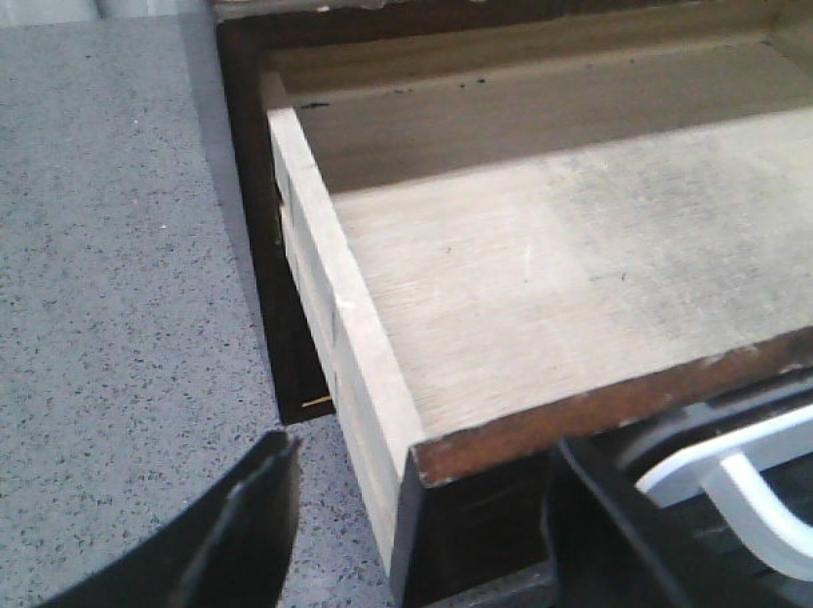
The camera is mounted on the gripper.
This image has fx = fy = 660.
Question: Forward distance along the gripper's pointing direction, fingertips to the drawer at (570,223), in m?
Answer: 0.176m along the approach axis.

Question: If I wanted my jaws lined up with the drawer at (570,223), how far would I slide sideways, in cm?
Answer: It's 6.4cm to the right.

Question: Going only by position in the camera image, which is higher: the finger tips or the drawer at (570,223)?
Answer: The drawer at (570,223) is higher in the camera image.

